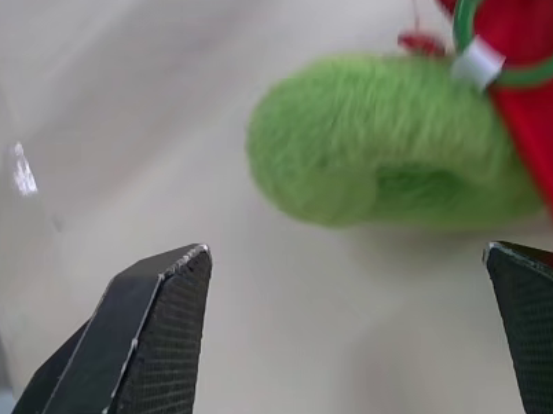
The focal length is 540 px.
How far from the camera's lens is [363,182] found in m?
0.129

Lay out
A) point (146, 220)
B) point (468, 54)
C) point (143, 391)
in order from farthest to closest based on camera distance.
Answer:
point (146, 220) > point (468, 54) > point (143, 391)

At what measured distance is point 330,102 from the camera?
0.118m

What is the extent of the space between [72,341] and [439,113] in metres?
0.083

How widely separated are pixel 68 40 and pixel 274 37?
0.402 ft

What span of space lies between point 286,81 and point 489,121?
0.046 metres

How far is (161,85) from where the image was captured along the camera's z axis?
0.242m

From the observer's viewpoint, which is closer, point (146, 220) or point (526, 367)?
point (526, 367)

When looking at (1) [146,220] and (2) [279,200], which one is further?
(1) [146,220]

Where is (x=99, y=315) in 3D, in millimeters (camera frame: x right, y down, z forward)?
(-23, 14, 70)

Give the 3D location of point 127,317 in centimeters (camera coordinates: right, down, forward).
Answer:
(-1.9, 1.4, 6.9)

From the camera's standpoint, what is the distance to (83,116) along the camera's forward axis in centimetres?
25.1

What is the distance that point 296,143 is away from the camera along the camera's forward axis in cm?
12.2

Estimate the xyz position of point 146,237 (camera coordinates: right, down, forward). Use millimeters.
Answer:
(-49, 11, 202)

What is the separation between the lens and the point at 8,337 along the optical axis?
0.663 ft

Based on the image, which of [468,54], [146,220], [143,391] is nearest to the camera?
[143,391]

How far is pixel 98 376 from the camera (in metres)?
0.061

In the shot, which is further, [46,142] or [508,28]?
[46,142]

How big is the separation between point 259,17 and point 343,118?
5.62 inches

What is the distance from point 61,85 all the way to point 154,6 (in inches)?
2.41

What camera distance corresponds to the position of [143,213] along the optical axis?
20.8cm

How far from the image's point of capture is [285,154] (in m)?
0.124

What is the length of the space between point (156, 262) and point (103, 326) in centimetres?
2.2
